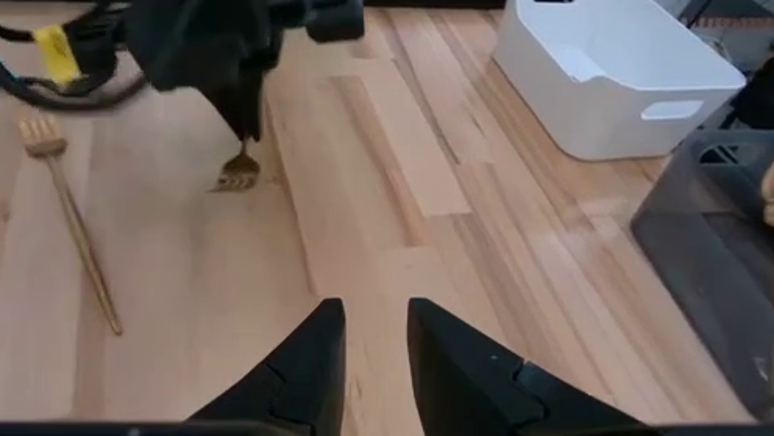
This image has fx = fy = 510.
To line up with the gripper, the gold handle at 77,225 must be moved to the right in this image.
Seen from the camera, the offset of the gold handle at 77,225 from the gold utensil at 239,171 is 9.2 cm left, 4.1 cm down and 5.8 cm back.
